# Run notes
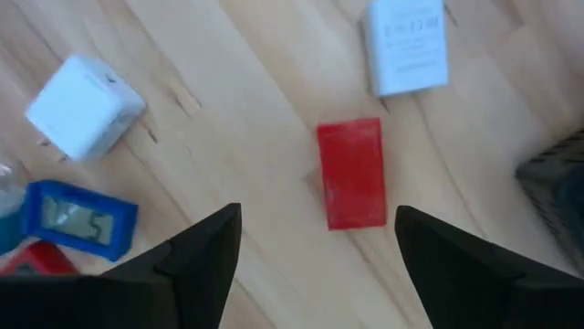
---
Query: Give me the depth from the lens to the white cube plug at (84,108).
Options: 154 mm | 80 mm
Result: 154 mm
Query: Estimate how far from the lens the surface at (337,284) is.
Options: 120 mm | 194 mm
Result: 194 mm
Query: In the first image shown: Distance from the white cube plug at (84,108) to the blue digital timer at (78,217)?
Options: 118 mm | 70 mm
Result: 70 mm
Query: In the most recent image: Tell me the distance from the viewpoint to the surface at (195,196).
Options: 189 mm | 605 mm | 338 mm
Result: 189 mm
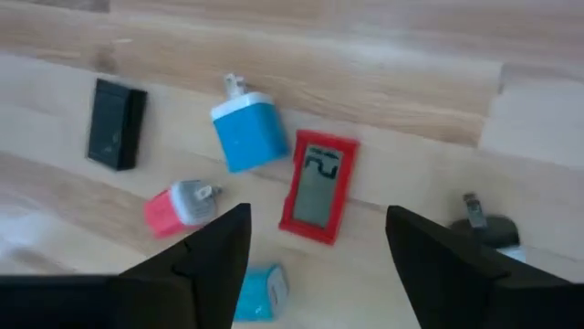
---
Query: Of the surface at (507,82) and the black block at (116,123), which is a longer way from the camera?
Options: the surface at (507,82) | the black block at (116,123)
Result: the black block at (116,123)
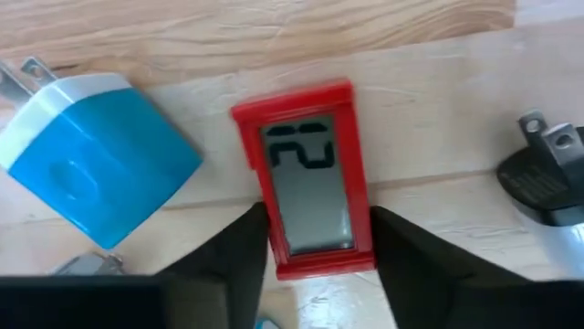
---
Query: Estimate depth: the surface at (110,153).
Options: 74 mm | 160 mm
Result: 74 mm
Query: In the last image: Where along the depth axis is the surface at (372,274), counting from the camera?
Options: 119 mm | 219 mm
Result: 119 mm
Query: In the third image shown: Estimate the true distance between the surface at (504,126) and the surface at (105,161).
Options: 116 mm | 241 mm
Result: 116 mm
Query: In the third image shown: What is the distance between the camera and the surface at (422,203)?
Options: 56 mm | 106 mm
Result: 106 mm
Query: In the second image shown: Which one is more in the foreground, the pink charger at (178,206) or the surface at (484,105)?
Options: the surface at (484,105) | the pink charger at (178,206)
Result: the surface at (484,105)
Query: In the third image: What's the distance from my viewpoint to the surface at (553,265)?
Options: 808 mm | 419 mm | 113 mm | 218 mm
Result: 113 mm
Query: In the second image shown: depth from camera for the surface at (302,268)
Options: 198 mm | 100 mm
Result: 198 mm
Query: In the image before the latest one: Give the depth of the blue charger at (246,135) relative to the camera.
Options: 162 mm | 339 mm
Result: 162 mm
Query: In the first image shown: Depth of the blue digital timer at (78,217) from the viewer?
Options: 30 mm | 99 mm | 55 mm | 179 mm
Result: 179 mm
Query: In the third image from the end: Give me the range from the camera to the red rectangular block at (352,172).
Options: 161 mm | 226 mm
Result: 161 mm
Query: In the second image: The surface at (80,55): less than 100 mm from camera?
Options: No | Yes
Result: No
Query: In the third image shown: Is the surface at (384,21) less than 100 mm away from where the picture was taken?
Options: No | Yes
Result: Yes
